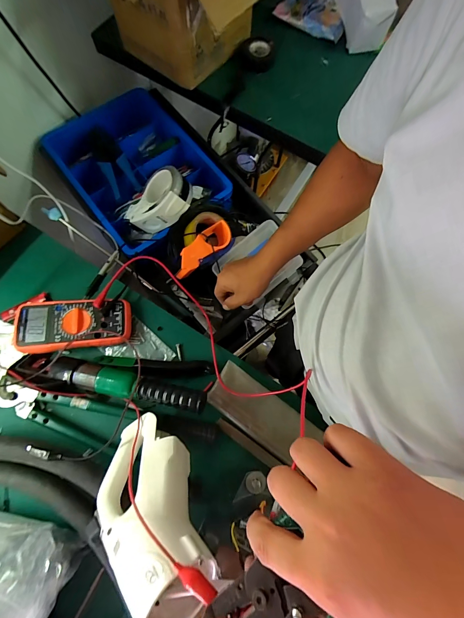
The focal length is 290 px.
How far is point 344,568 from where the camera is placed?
14.6 centimetres

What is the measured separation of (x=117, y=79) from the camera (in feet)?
2.431

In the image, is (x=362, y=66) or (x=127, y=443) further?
(x=362, y=66)

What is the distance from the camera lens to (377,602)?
0.136m

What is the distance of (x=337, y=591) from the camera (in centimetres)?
14.4

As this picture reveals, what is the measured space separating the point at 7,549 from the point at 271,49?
101.0 centimetres

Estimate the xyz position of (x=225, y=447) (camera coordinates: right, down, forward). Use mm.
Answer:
(-10, 214, 442)

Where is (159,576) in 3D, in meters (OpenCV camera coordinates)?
(-0.063, 0.231, 0.248)

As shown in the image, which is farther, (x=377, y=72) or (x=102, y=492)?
(x=102, y=492)

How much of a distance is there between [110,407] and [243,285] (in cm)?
28.3

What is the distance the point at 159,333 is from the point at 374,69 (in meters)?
0.438

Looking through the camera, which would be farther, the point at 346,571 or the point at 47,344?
the point at 47,344

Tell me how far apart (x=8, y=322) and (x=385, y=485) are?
22.76 inches

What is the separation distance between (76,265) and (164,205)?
0.673ft

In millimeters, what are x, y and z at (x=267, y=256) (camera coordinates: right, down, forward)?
(54, -81, 443)

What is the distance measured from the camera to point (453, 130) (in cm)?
17.1

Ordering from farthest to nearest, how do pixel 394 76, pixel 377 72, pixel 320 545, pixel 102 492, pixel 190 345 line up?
pixel 190 345, pixel 102 492, pixel 377 72, pixel 394 76, pixel 320 545

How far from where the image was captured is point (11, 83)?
0.603 meters

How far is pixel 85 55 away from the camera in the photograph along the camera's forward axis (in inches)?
27.74

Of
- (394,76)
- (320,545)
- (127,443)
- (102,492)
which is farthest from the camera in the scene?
(127,443)

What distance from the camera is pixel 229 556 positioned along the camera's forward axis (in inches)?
11.98

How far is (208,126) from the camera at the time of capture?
1.095m

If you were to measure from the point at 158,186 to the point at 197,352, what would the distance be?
14.54 inches
